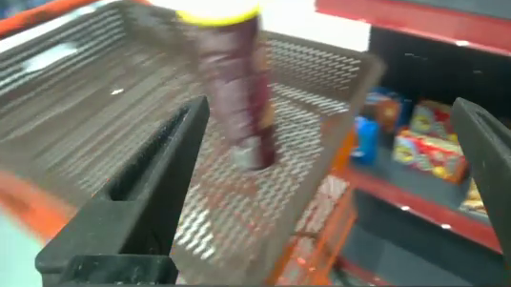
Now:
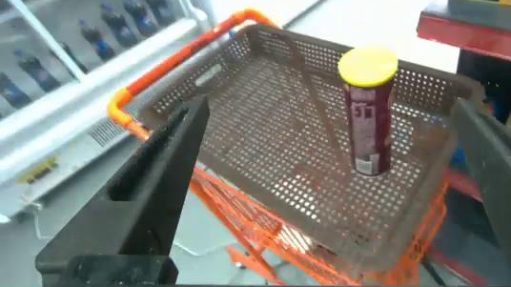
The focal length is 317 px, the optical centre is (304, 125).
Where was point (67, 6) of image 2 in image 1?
out of view
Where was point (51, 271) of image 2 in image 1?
on the gripper
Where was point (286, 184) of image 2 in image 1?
hidden
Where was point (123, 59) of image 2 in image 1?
out of view
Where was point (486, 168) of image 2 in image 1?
on the gripper
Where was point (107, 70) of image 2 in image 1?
out of view
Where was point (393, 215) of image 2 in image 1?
[276, 225]
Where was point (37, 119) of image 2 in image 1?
out of view
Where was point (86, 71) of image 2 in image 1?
out of view
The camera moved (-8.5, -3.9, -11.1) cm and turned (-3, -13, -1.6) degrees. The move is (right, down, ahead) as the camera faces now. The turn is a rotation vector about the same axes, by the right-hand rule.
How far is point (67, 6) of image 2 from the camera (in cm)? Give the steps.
In image 1: out of view, so can't triangulate
Depth: about 140.2 cm
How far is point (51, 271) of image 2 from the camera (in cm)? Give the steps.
In image 1: it moves with the camera, so can't triangulate
Depth: about 6.5 cm
